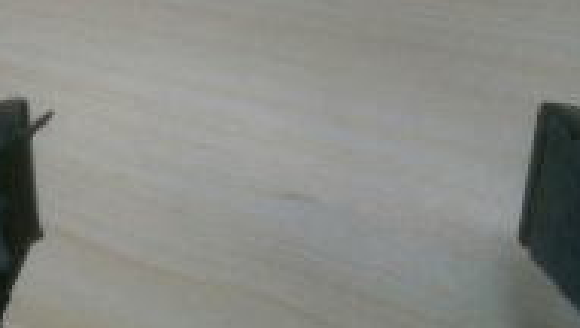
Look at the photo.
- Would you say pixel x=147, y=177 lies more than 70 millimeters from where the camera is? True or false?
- true
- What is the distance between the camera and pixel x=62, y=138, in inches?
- 6.4 inches
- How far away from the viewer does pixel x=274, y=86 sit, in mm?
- 155 millimeters
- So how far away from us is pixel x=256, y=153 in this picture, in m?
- 0.150 meters
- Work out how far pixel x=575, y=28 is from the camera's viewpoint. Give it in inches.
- 5.7 inches
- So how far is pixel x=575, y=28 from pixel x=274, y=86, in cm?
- 6.6 centimeters
